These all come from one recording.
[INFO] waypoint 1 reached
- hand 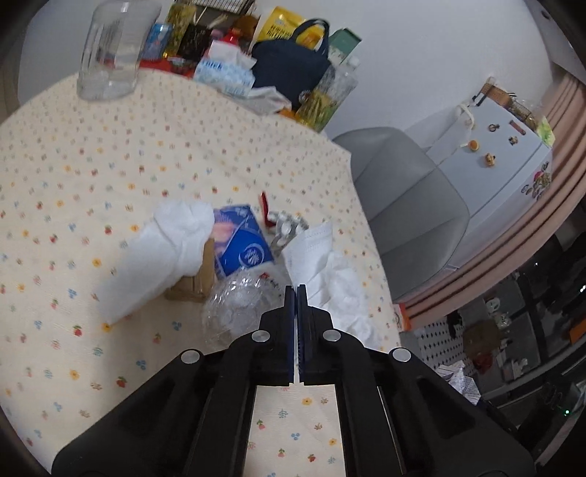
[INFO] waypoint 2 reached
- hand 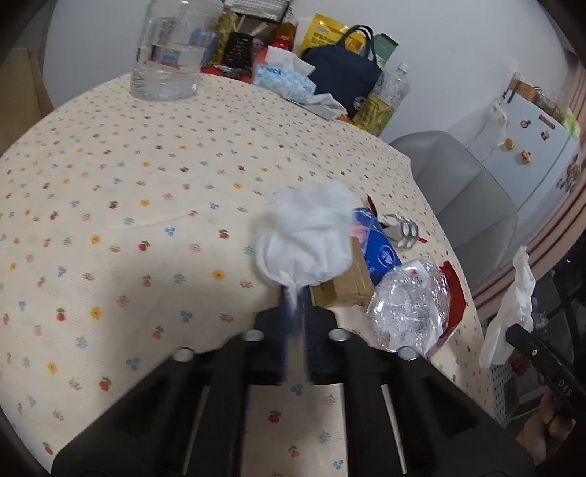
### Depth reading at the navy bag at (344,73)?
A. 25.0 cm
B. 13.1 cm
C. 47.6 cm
C. 47.6 cm

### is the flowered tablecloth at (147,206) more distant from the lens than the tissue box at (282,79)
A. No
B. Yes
A. No

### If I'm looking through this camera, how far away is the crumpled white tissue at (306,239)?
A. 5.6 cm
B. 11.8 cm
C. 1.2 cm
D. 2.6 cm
B. 11.8 cm

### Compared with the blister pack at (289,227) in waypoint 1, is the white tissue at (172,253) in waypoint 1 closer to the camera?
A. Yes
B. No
A. Yes

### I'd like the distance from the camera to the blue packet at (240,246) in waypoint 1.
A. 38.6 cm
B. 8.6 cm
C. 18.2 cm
C. 18.2 cm

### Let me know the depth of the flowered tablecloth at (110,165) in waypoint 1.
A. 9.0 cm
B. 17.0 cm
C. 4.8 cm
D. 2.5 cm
B. 17.0 cm

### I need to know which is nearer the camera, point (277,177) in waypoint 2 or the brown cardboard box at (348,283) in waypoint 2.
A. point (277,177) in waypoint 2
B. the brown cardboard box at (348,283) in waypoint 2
B. the brown cardboard box at (348,283) in waypoint 2

